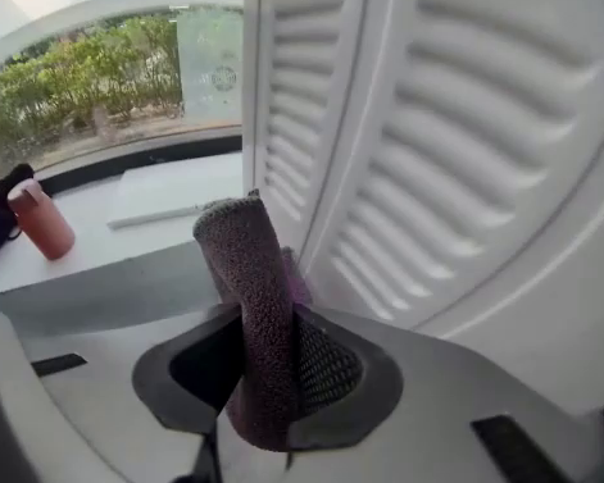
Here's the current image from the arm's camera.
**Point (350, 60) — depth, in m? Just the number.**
0.058

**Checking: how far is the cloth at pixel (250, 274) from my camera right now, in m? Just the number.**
0.092

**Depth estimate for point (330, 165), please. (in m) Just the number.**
0.095

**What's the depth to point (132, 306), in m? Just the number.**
0.311

